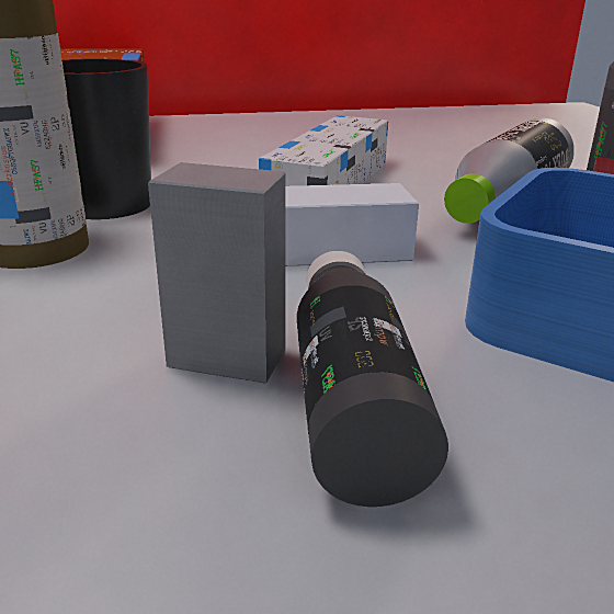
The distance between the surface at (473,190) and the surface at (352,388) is 25.1 cm.
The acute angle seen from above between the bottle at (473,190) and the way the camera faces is 34 deg.
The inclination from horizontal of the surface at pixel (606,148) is 90 deg.
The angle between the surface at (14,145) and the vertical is 0 deg.
